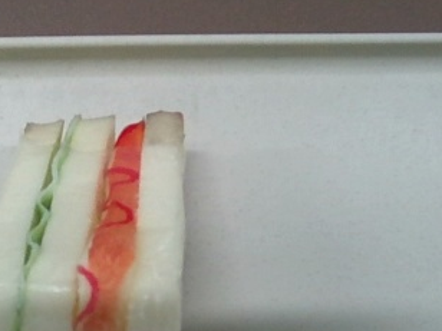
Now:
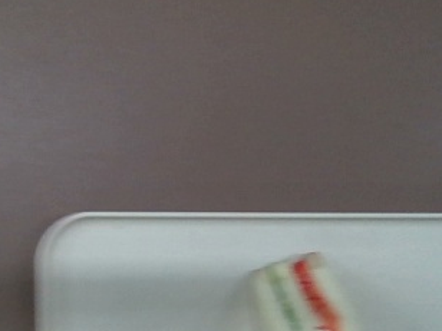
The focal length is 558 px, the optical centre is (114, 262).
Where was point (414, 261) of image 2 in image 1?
[284, 147]
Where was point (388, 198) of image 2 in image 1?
[219, 22]
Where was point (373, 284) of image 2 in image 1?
[205, 196]
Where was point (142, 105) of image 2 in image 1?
out of view
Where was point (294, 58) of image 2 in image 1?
out of view
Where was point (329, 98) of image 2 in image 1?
out of view
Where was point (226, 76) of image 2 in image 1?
out of view
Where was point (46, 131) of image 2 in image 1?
out of view
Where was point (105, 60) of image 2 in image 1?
out of view
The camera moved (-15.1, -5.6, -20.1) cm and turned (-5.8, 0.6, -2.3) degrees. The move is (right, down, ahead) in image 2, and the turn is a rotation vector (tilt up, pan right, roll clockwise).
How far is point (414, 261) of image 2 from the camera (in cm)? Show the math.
In image 1: (284, 147)
Lens distortion: small
Without the rotation = (284, 147) rotated by (5.8, -0.6, 2.3) degrees = (288, 94)
Shift in y = 94 - 261 = -167 px
Pixels from centre = 94 - 262 = -168 px
Depth = (focal length * move down - pixels from centre * move ahead) / shift = (558 * (-5.6) - (-168) * (-20.1)) / (-167) = (-3124.8 - 3376.8) / (-167) = -6501.6 / (-167) = 38.9 cm
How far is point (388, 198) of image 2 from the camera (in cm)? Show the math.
In image 1: (219, 22)
Lens distortion: small
Without the rotation = (219, 22) rotated by (5.8, -0.6, 2.3) degrees = (229, -43)
Shift in y = -43 - 198 = -241 px
Pixels from centre = -43 - 262 = -305 px
Depth = (focal length * move down - pixels from centre * move ahead) / shift = (558 * (-5.6) - (-305) * (-20.1)) / (-241) = (-3124.8 - 6130.5) / (-241) = -9255.3 / (-241) = 38.4 cm
